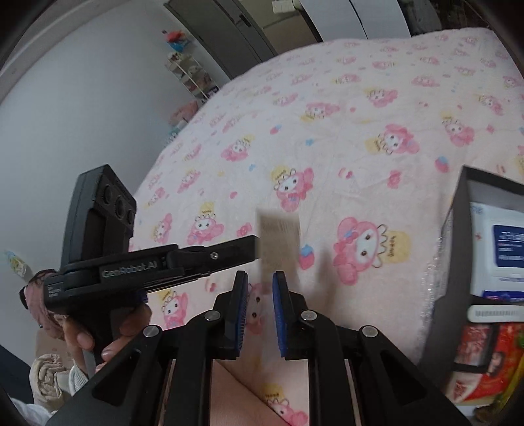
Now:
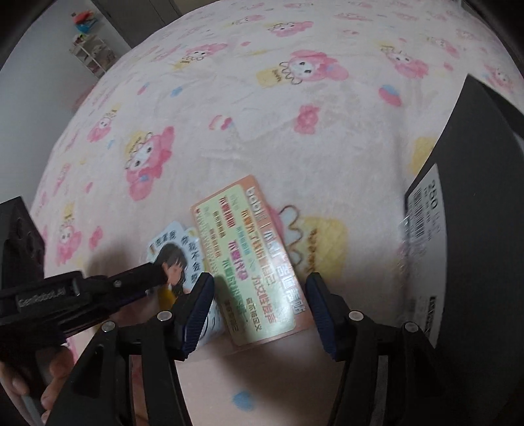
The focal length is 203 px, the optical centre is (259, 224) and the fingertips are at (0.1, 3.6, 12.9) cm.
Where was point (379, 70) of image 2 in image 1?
[439, 144]
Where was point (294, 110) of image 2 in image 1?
[388, 172]
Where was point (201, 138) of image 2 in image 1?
[334, 181]
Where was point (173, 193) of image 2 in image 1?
[316, 210]
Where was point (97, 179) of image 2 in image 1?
[242, 190]
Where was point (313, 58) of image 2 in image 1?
[399, 133]
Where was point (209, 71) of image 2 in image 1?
[332, 132]
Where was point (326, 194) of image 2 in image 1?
[401, 220]
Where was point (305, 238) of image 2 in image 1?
[388, 240]
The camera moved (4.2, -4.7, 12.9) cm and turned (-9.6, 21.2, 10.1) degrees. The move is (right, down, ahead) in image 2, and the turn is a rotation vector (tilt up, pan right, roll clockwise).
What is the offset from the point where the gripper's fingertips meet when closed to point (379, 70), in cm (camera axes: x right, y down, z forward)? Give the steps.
Same point in image 1: (439, 144)
Lens distortion: too large to triangulate
Depth: about 14.4 cm
Right of the camera: about 13.2 cm
Down from the camera: about -16.8 cm
Offset = (right, down, depth) - fingertips = (13.2, -16.8, 14.4) - (0.1, 3.6, 12.9) = (13.1, -20.4, 1.5) cm
Between the fingers? no
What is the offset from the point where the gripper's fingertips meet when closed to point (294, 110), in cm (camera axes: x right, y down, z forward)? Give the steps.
Same point in image 1: (388, 172)
Lens distortion: too large to triangulate
Depth: about 15.2 cm
Right of the camera: about 3.0 cm
Down from the camera: about -9.7 cm
Offset = (right, down, depth) - fingertips = (3.0, -9.7, 15.2) - (0.1, 3.6, 12.9) = (2.9, -13.3, 2.3) cm
Between the fingers? no
